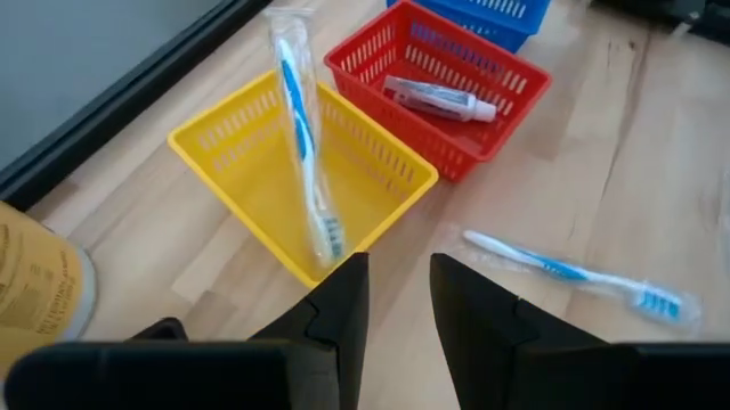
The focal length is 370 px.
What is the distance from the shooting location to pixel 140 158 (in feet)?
0.99

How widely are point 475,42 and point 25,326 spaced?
363 millimetres

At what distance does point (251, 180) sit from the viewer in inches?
11.65

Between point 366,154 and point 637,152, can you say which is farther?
point 637,152

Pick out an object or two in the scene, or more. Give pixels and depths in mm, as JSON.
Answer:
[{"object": "blue-and-white toothbrush", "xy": [303, 137], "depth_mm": 244}, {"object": "yellow tray", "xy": [245, 141], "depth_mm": 292}, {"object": "toothpaste tube", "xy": [438, 99], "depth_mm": 316}]

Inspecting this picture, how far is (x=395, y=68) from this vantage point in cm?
36.4

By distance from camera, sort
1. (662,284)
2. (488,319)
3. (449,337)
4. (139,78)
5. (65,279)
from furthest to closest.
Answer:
(139,78)
(662,284)
(65,279)
(449,337)
(488,319)

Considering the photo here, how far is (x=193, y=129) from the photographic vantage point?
0.834 ft

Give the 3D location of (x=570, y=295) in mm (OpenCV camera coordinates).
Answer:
(148, 64, 268)

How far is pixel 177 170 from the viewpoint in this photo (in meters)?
0.30

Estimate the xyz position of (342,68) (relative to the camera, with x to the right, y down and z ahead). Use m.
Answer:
(-0.021, -0.117, 0.309)

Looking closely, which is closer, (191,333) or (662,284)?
(191,333)

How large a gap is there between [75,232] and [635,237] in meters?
0.43

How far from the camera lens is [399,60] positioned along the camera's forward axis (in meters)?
0.37

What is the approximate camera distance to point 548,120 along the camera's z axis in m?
0.35

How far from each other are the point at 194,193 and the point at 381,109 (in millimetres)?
161

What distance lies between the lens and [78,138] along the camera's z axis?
28.8cm

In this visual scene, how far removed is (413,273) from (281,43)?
0.18 meters
